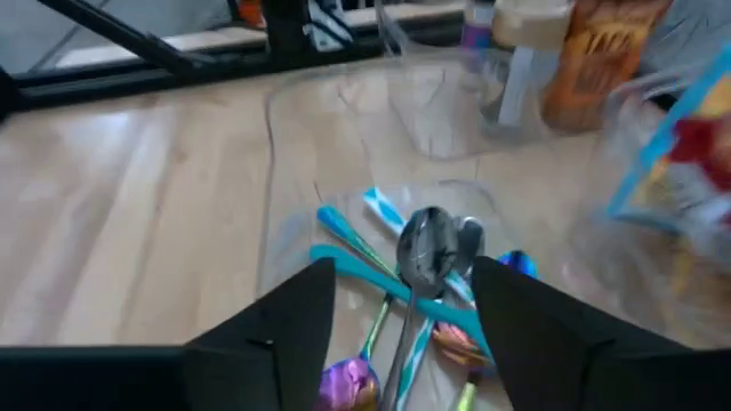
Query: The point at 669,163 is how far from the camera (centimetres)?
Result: 17.7
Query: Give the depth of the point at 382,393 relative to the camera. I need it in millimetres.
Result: 203
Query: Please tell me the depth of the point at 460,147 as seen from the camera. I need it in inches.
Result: 13.5
